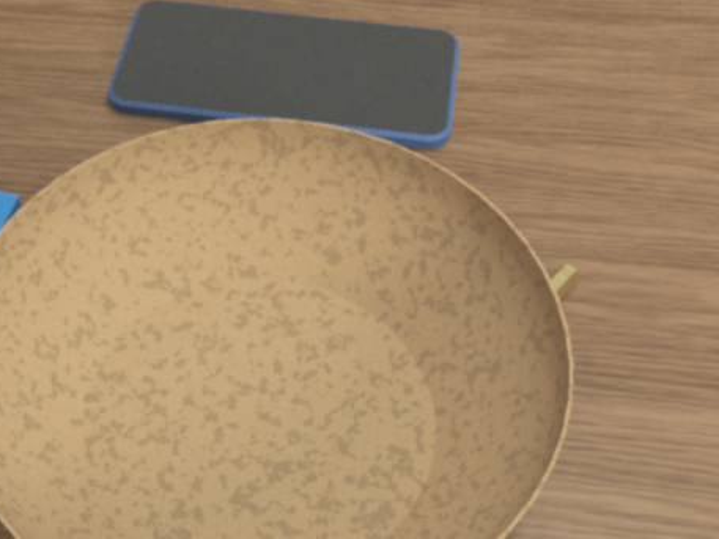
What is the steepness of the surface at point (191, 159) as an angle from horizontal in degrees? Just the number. 66
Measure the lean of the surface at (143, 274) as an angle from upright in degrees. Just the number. 49
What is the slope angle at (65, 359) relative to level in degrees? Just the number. 40
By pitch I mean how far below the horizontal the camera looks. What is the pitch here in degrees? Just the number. 51
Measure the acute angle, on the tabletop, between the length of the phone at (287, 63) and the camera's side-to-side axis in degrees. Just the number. 7
